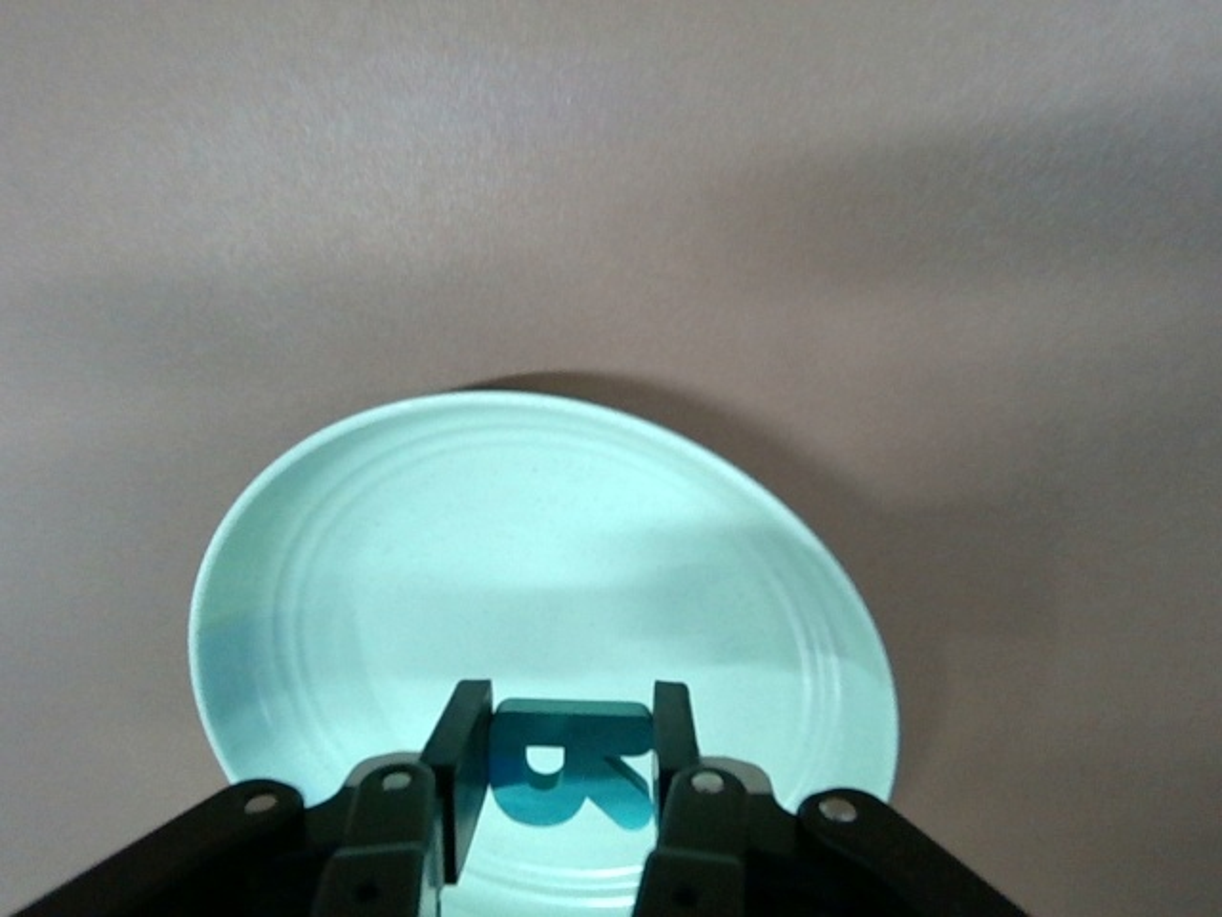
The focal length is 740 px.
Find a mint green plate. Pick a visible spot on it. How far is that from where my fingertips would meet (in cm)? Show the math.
Where the fingertips would meet: at (570, 746), depth ≈ 16.4 cm
Mint green plate: at (545, 545), depth ≈ 20.8 cm
Forward = object depth - fingertip depth = 20.8 - 16.4 = 4.4 cm
Right of the fingertips ≈ -1.0 cm
Down from the fingertips ≈ -4.0 cm
Straight-line distance = sqrt(forward^2 + right^2 + down^2) = sqrt(4.4^2 + (-1.0)^2 + (-4.0)^2) = 6.0 cm
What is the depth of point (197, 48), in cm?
17.8
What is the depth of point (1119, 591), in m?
0.193
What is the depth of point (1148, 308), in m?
0.168
